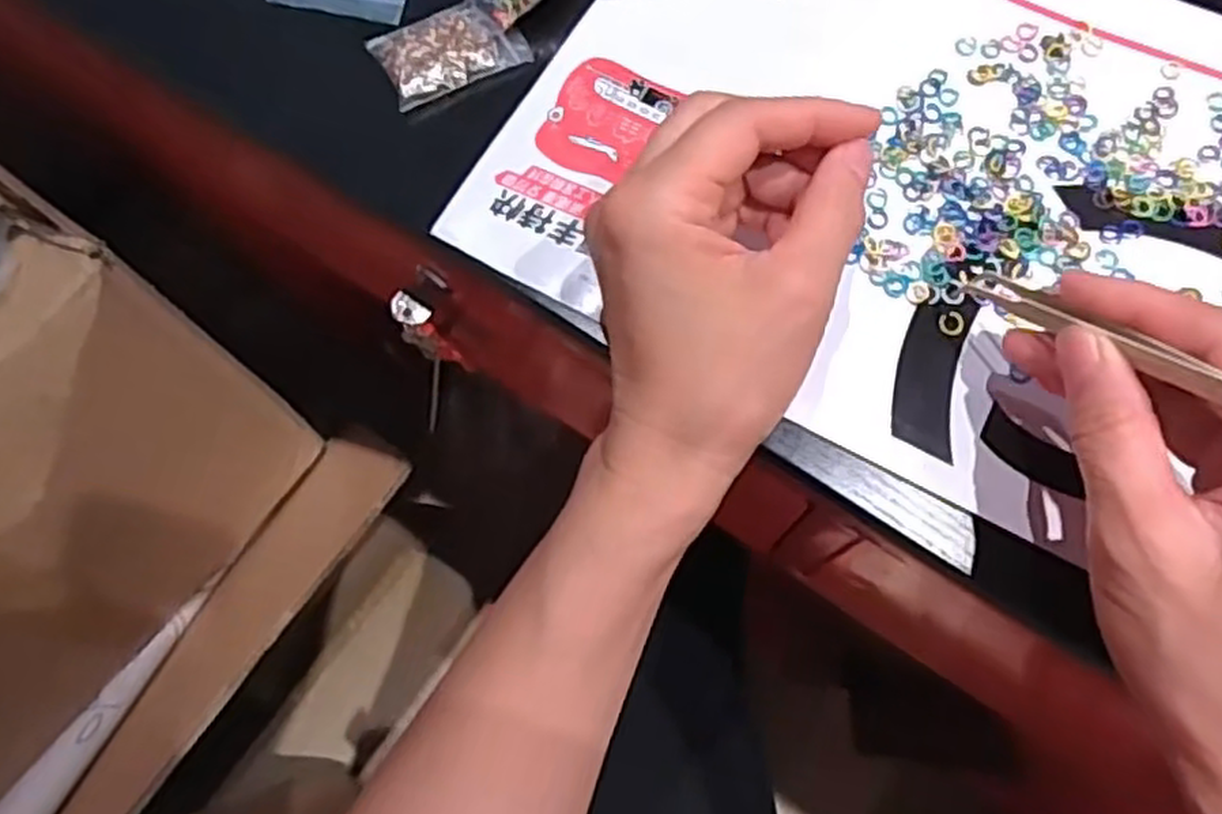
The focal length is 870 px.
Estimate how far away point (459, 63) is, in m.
0.356
